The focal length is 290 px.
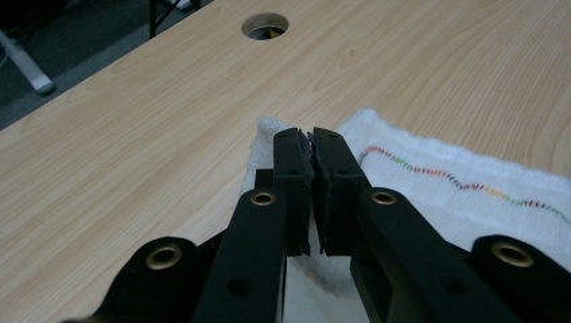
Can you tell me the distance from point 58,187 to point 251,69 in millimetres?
178

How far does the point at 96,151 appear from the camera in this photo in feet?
0.742

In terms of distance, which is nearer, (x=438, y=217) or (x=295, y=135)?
(x=295, y=135)

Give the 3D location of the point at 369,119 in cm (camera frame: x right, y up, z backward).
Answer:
(6.5, 3.3, -22.7)

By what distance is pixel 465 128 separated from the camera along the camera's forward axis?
0.216 m

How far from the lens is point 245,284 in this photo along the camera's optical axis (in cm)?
5.3

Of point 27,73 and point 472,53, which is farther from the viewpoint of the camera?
point 27,73

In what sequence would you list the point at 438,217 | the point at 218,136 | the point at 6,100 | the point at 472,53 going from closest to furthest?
the point at 438,217 < the point at 218,136 < the point at 472,53 < the point at 6,100

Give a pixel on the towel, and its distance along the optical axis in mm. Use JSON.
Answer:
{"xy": [437, 162], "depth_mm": 202}

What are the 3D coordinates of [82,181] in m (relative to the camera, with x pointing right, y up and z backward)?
(-0.148, -0.014, -0.212)

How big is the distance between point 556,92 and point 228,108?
264 mm

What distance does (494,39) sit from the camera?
0.890 ft

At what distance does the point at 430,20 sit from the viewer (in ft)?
0.960

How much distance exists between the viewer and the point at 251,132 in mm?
227

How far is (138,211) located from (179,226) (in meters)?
0.033

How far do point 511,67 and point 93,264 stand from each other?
350 mm

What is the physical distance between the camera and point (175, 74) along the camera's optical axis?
27.1 cm

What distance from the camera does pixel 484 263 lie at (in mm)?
58
